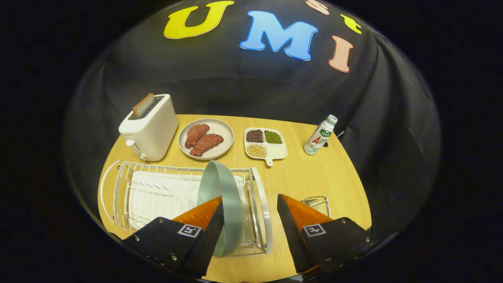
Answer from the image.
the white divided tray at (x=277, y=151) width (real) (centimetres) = 15
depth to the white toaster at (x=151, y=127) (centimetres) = 27
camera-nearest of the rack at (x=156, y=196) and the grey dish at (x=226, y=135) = rack
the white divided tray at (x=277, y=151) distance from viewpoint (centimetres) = 45
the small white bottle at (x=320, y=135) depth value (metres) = 0.40
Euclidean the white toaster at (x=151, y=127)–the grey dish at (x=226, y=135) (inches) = 11
